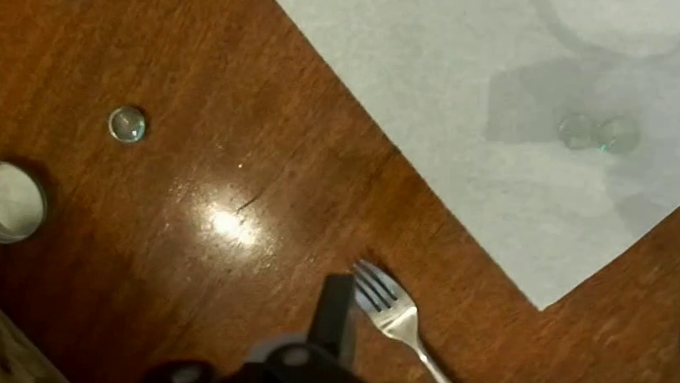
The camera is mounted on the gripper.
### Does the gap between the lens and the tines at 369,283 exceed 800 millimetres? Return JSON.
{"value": false}

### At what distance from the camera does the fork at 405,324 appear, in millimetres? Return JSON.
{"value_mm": 340}

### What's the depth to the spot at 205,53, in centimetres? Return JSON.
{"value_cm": 33.2}

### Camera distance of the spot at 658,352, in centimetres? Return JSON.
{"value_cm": 32.9}

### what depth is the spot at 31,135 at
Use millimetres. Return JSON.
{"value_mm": 347}

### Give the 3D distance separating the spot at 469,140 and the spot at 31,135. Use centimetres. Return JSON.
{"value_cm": 23.3}

